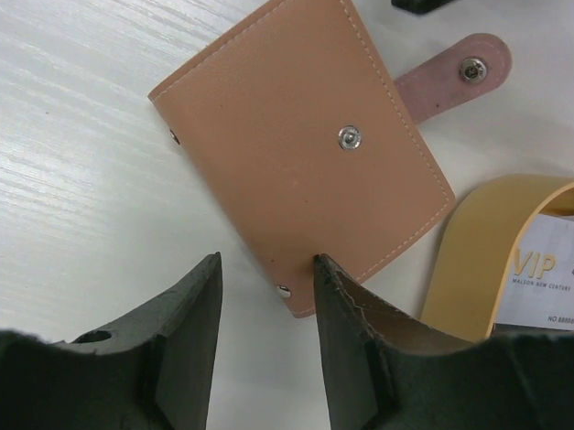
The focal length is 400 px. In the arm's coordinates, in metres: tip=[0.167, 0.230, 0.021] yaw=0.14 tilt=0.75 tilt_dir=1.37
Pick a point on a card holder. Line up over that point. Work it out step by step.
Card holder: at (282, 109)
Where the gripper would land: (266, 260)
Error right in the picture ~ 0.004 m
Error up in the picture ~ 0.055 m
Picture right, in the arm's axes = (cos(yaw), sin(yaw)) = (cos(0.14), sin(0.14)) = (0.990, 0.140)
Picture up, in the arm's axes = (-sin(yaw), cos(yaw)) = (-0.140, 0.990)
Move = error right * picture right + error up * picture up = 0.004 * (0.990, 0.140) + 0.055 * (-0.140, 0.990) = (-0.004, 0.055) m
New position = tip + move = (0.167, 0.230) + (-0.004, 0.055) = (0.163, 0.285) m
Distance to move = sqrt((-0.004)**2 + 0.055**2) = 0.055 m
Lined up already (within 0.02 m)? 0.055 >= 0.02, so no
